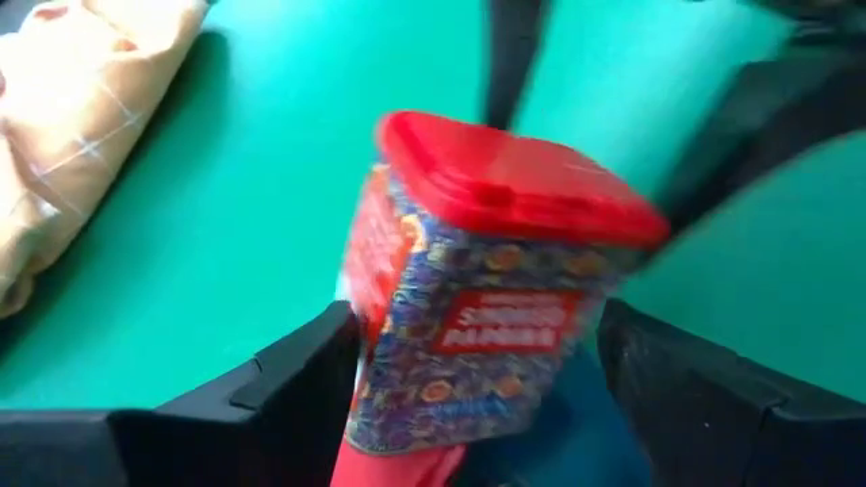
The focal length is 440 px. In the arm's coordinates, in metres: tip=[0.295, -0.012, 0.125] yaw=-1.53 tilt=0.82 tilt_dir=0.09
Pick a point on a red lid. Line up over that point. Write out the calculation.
Red lid: pixel (506, 184)
Where the gripper would land: (477, 323)
Gap right in the image ≈ 0.007 m
Gap up in the image ≈ 0.016 m
Image right, in the arm's axes = (cos(yaw), sin(yaw)) = (cos(-1.53), sin(-1.53)) = (0.041, -0.999)
Image up, in the arm's axes = (-sin(yaw), cos(yaw)) = (0.999, 0.041)
Move = gap right · image right + gap up · image up = 0.007 · (0.041, -0.999) + 0.016 · (0.999, 0.041) = (0.016, -0.006) m
Target = tip + move = (0.295, -0.012) + (0.016, -0.006) = (0.311, -0.018) m
Length of the move = √(0.016² + (-0.006)²) = 0.017 m
Lined up already (within 0.02 m)? 0.017 < 0.02, so yes
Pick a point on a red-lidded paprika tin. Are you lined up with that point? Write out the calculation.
Red-lidded paprika tin: pixel (504, 230)
Where the gripper would land: (477, 323)
Gap right in the image ≈ 0.005 m
Gap up in the image ≈ 0.007 m
Image right, in the arm's axes = (cos(yaw), sin(yaw)) = (cos(-1.53), sin(-1.53)) = (0.041, -0.999)
Image up, in the arm's axes = (-sin(yaw), cos(yaw)) = (0.999, 0.041)
Move = gap right · image right + gap up · image up = 0.005 · (0.041, -0.999) + 0.007 · (0.999, 0.041) = (0.007, -0.005) m
Target = tip + move = (0.295, -0.012) + (0.007, -0.005) = (0.302, -0.017) m
Length of the move = √(0.007² + (-0.005)²) = 0.009 m
Lined up (within 0.02 m)? 0.009 < 0.02, so yes
